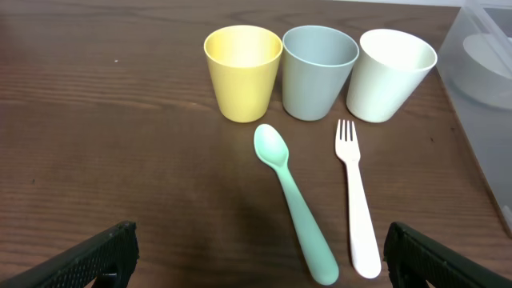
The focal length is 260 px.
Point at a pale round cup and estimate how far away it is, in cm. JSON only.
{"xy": [397, 78], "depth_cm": 24.7}
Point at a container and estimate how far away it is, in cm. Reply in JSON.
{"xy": [475, 51], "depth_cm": 28.1}
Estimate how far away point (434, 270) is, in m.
0.07
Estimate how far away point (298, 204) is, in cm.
22.6
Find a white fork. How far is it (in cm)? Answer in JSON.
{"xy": [365, 256], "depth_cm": 20.2}
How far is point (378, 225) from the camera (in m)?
0.23
